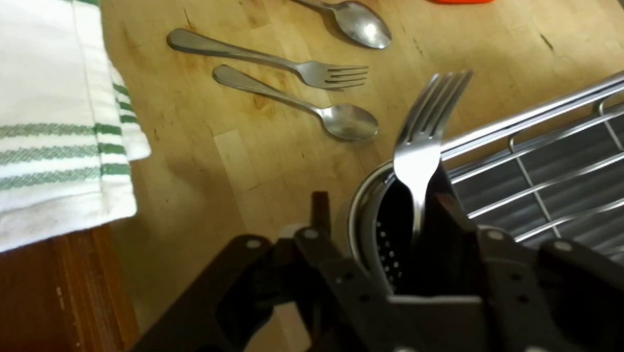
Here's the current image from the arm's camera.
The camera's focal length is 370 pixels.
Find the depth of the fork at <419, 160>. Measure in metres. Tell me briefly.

From where the picture was taken, the fork at <419, 160> is about 0.185 m away.

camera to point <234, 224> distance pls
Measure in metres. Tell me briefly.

The estimated depth of point <234, 224> from the camera is 0.337 m.

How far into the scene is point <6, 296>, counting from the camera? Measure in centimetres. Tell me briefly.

The distance from the camera to point <6, 296> is 16.4 cm.

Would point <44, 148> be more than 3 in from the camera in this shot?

yes

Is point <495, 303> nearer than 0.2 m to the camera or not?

yes

